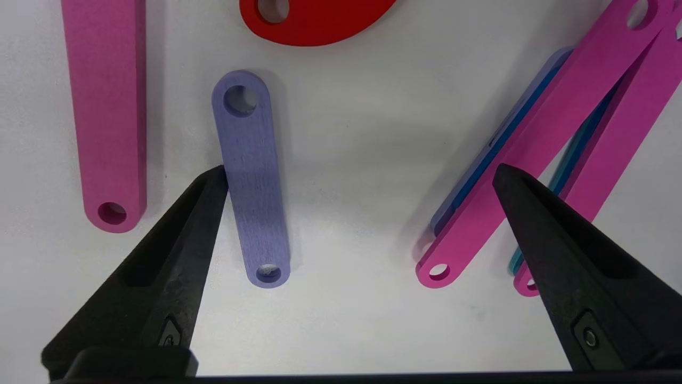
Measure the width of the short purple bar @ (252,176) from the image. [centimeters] Roughly 2 cm.
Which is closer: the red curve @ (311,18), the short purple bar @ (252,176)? The red curve.
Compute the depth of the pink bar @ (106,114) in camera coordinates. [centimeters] Roughly 10 cm.
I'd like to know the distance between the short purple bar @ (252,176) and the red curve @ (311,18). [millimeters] Roughly 54 mm.
